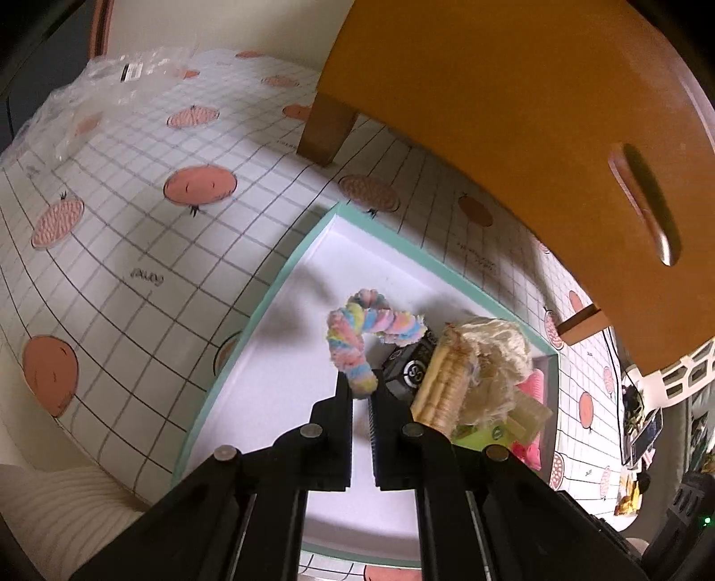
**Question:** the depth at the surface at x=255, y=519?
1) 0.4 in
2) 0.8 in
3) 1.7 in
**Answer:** 3)

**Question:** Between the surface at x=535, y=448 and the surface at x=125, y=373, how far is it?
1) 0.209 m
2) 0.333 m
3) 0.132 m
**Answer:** 2)

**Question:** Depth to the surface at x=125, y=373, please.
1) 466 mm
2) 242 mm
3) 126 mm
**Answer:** 3)

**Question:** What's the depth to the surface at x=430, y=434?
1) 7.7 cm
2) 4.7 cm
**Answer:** 1)

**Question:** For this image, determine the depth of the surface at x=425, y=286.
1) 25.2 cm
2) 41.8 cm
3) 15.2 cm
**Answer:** 1)

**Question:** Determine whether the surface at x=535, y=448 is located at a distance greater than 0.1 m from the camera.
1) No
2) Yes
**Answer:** 2)

